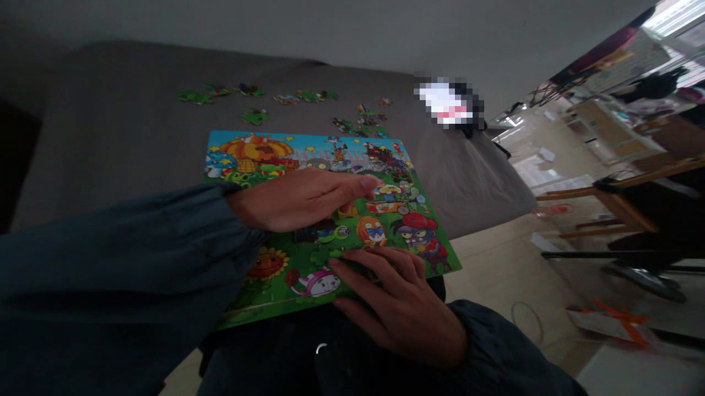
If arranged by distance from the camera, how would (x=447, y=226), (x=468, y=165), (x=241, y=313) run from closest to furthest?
(x=241, y=313) < (x=447, y=226) < (x=468, y=165)

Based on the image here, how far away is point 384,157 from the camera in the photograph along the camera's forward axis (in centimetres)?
30.3

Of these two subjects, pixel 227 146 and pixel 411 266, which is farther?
pixel 227 146

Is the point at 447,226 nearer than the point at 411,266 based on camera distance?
No

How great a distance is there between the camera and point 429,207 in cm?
27.4

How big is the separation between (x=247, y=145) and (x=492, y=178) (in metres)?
0.45

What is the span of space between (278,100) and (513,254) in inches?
66.01

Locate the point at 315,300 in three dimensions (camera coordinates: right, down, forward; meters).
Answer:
(-0.042, 0.137, 0.178)

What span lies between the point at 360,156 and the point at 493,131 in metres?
1.52

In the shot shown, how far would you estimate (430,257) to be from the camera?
232 millimetres

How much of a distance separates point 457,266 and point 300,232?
212mm

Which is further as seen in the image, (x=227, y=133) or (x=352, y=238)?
(x=227, y=133)

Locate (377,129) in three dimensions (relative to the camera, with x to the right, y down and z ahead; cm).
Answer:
(3.7, -17.6, 33.6)

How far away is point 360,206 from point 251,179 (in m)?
0.15

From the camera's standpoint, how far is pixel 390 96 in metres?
0.39

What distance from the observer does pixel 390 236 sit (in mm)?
233

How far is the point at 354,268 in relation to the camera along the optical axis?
0.19 meters

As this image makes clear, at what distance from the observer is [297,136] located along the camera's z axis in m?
0.28

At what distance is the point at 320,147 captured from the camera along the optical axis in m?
0.28

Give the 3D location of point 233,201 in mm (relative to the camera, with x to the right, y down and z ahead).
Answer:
(-95, 3, 135)

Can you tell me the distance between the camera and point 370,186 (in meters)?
0.15

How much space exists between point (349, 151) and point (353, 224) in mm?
159

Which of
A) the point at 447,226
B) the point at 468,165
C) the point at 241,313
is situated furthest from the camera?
the point at 468,165
